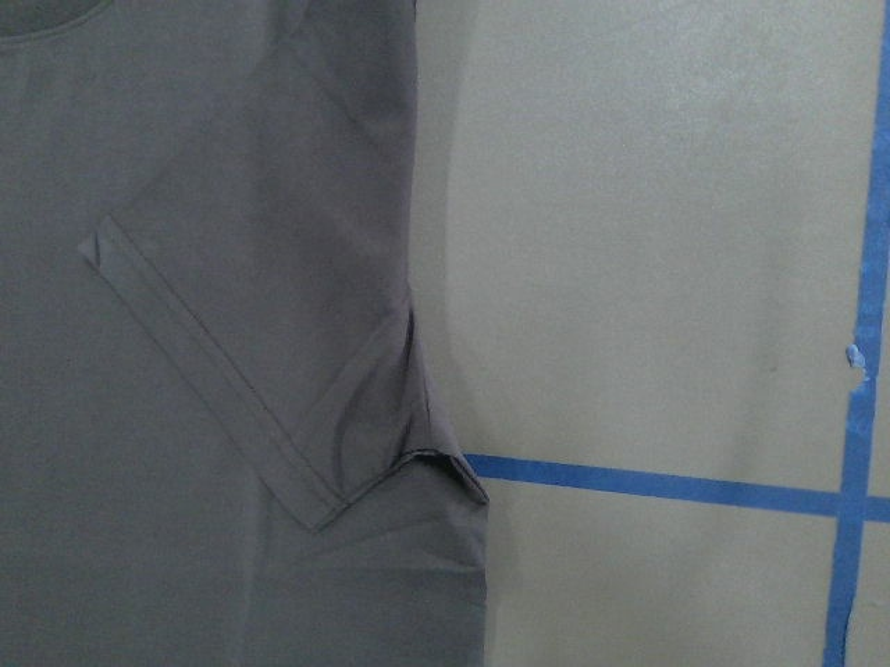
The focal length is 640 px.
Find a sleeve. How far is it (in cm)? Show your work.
Pixel: (257, 257)
Edge pixels: (239, 87), (305, 525)
Span in the image = sqrt((305 - 239)^2 + (525 - 87)^2) = 443 px
Physical span ≈ 20.1 cm
Distance from the camera = focal length * physical span / span in the image = 640 * 20.1 / 443 = 29.0 cm
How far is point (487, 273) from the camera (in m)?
0.277
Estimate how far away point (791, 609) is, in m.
0.256
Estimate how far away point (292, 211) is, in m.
0.290
